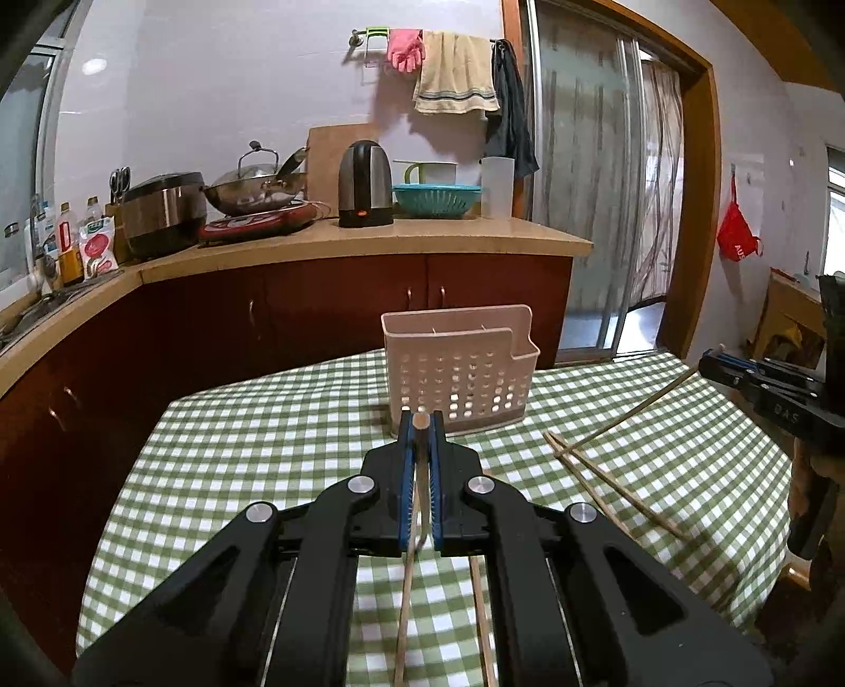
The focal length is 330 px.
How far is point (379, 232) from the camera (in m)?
0.696
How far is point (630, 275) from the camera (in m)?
1.527
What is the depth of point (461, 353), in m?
0.348
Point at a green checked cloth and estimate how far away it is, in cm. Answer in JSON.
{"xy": [253, 433], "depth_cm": 39.1}
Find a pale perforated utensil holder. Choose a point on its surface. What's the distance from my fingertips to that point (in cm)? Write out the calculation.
Where the fingertips would meet: at (421, 426), depth ≈ 13.1 cm
Pale perforated utensil holder: at (457, 370), depth ≈ 35.7 cm
Ahead = object depth - fingertip depth = 35.7 - 13.1 = 22.6 cm
Right of the fingertips ≈ 3.9 cm
Down from the fingertips ≈ -0.2 cm
Straight-line distance = √(ahead² + right² + down²) = √(22.6² + 3.9² + (-0.2)²) = 22.9 cm
